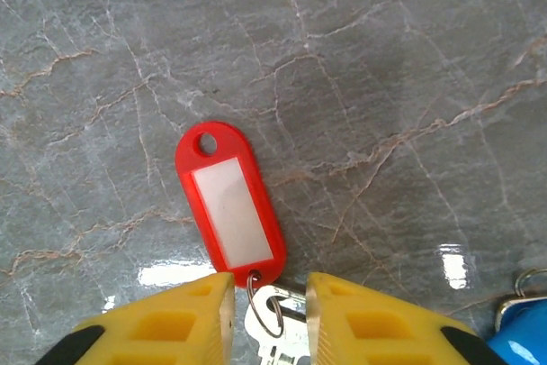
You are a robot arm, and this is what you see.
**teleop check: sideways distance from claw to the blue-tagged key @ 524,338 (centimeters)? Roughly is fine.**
right: 6

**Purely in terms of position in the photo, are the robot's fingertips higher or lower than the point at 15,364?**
higher

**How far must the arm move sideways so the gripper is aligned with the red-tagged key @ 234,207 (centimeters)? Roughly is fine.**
left: 1

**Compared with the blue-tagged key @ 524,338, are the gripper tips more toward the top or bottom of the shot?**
top

